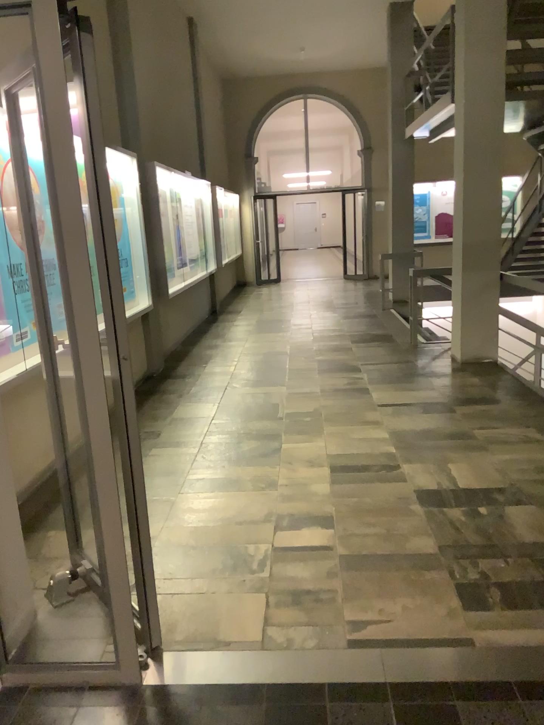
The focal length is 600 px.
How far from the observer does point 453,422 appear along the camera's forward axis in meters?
4.38

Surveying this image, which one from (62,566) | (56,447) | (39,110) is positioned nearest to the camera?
(39,110)

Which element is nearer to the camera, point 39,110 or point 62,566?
point 39,110

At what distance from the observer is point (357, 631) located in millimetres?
2189

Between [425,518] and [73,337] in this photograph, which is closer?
[73,337]

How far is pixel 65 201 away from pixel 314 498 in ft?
7.14

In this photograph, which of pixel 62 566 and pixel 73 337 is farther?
pixel 62 566

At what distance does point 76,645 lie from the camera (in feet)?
7.17

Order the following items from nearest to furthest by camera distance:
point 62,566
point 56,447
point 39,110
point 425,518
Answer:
point 39,110, point 56,447, point 62,566, point 425,518

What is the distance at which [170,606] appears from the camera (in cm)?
241

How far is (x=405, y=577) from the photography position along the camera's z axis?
8.23 feet

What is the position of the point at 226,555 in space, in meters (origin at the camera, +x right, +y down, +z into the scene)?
(-0.20, 0.93, 2.78)

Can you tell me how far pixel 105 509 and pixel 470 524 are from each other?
72.2 inches

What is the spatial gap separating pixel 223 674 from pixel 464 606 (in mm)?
957

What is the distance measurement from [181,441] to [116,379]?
94.5 inches

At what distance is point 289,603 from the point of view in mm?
2383

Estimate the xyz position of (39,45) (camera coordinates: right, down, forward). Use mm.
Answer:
(-620, -830, 1608)

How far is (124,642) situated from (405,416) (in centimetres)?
296

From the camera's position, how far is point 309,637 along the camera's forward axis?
7.13 feet

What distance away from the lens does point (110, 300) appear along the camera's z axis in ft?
6.19

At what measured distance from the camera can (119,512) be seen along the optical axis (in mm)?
1954

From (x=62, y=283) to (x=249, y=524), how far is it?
1756 mm

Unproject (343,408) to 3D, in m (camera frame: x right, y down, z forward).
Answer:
(0.58, 0.43, 4.80)
